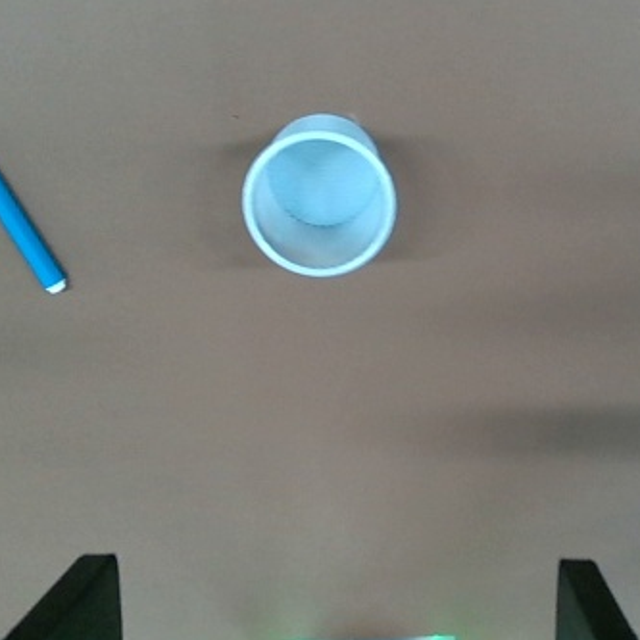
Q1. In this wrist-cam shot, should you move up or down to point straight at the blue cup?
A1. up

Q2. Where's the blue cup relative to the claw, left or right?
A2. left

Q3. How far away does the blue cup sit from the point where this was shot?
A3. around 54.0 centimetres

